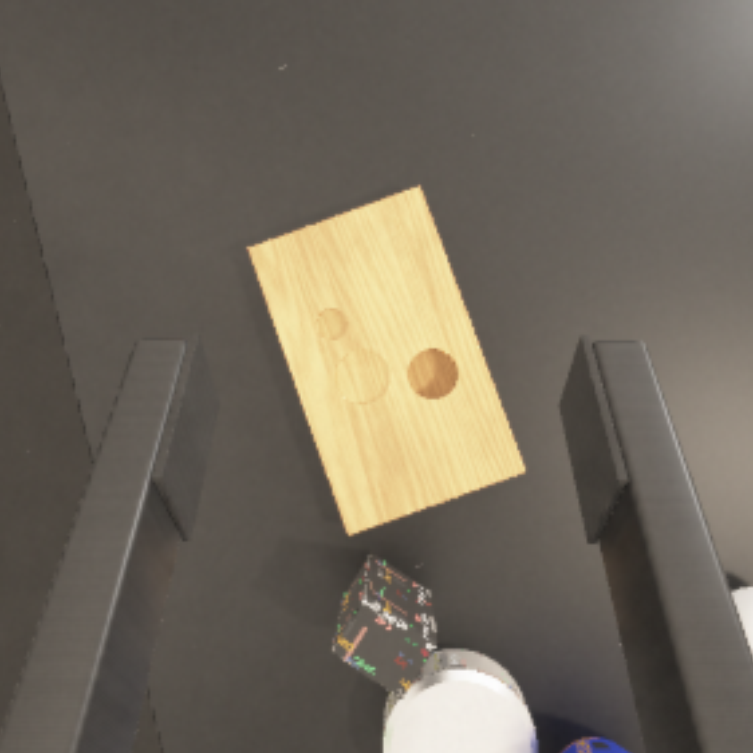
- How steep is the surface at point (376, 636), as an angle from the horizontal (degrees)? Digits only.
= 0
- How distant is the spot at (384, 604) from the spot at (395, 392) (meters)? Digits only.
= 0.113
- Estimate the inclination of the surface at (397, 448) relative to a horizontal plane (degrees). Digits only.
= 0
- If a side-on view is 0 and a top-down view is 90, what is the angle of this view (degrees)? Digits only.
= 88
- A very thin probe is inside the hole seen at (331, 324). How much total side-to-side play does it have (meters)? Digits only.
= 0.019
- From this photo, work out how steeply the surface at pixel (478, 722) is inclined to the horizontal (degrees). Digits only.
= 0
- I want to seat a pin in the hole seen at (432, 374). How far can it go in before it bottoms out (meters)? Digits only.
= 0.019
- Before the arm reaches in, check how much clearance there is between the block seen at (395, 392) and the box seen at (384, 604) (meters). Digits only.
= 0.019
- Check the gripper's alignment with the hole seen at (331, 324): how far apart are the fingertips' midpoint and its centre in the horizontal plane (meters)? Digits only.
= 0.041
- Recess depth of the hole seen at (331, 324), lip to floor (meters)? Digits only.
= 0.005
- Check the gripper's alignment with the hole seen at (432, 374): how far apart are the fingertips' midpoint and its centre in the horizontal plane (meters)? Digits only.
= 0.024
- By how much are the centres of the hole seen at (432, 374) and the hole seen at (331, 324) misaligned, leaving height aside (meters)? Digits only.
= 0.066
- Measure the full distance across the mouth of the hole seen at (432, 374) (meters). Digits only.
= 0.030
